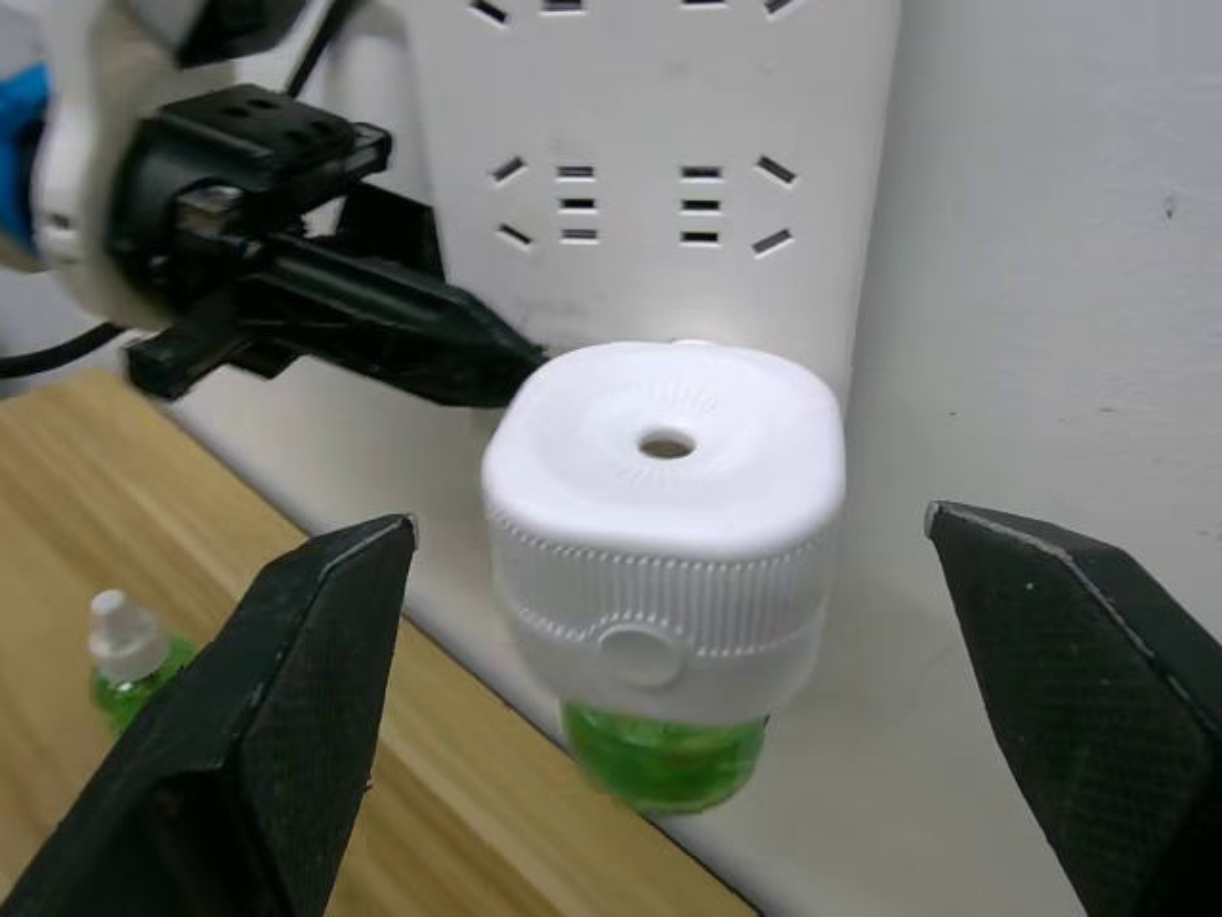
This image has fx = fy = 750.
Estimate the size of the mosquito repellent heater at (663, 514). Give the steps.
Real size ≈ 8.8 cm
Edges: (663, 344), (663, 810)
Apparent size = 810 - 344 = 466 px
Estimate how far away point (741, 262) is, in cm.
14.7
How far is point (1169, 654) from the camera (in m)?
0.063
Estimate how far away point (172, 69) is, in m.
0.156
